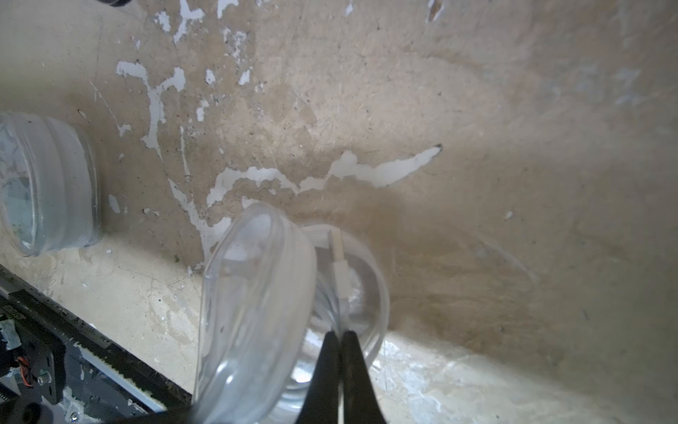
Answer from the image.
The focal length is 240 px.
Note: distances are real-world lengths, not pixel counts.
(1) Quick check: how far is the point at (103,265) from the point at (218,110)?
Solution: Roughly 18.6 centimetres
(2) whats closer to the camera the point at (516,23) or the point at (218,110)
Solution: The point at (516,23)
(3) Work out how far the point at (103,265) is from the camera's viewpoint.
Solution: Roughly 21.3 centimetres
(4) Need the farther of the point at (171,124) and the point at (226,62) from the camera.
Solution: The point at (171,124)
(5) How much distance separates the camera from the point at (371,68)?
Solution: Roughly 10.9 centimetres
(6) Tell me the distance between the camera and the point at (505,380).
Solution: Roughly 10.5 centimetres
